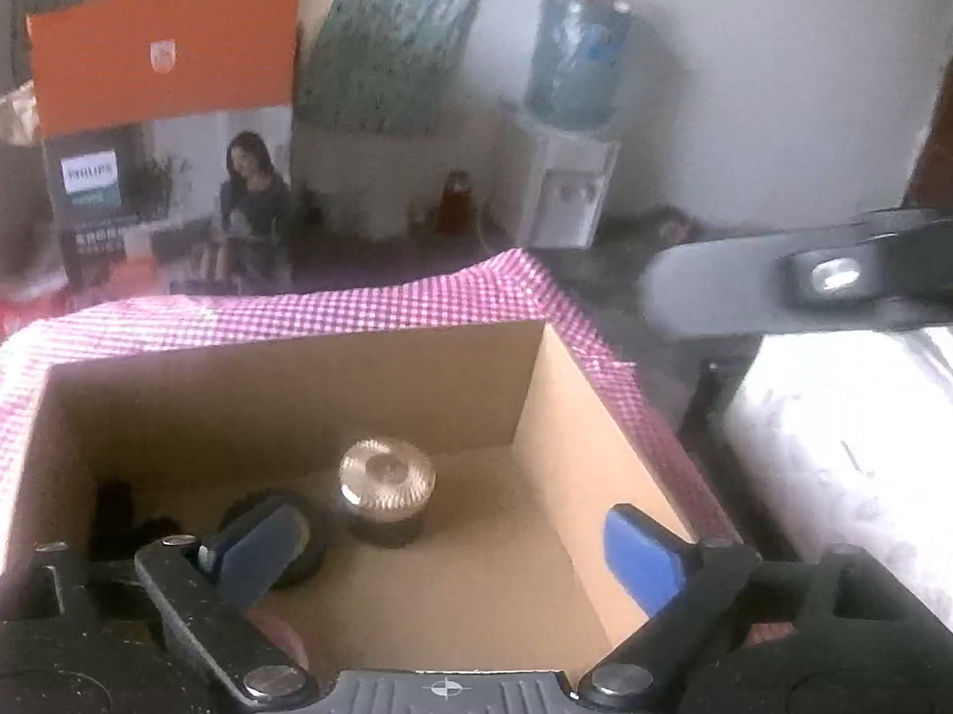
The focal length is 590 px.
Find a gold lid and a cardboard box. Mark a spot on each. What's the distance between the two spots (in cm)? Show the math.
Gold lid: pixel (384, 477), depth ≈ 32.3 cm
Cardboard box: pixel (506, 579), depth ≈ 32.8 cm
Gap in the image plane ≈ 9.4 cm
Depth gap = 32.8 - 32.3 = 0.5 cm
Straight-line distance = √(gap in the image plane² + depth gap²) = √(9.4² + 0.5²) = 9.4 cm
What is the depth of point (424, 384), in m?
0.353
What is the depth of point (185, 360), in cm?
29.2
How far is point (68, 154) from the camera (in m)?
0.720
